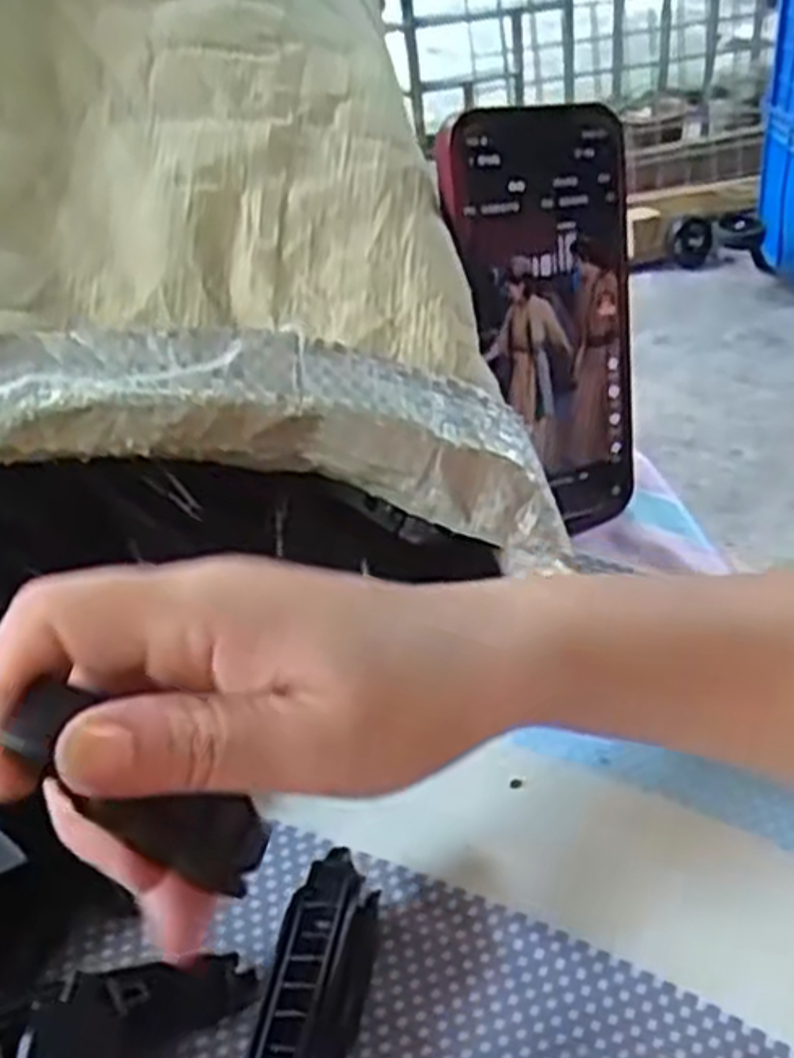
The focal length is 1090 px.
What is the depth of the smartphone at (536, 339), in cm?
42.0
